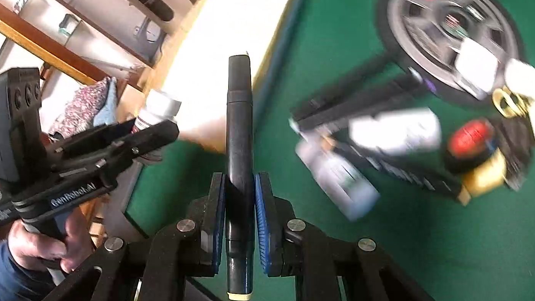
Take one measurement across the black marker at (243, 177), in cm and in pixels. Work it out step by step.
Actual size ≈ 1.3 cm
Edges: (227, 177), (253, 177)
Size in pixels = 253 − 227 = 26 px
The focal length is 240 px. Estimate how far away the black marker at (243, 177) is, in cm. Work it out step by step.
Distance = focal length × actual size ÷ size in pixels = 240 × 1.3 ÷ 26 = 12.0 cm
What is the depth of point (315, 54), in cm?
23.4
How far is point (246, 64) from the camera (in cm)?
13.3
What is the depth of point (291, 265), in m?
0.067
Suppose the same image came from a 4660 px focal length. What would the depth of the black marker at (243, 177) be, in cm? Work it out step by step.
Distance = focal length × actual size ÷ size in pixels = 4660 × 1.3 ÷ 26 = 233.0 cm
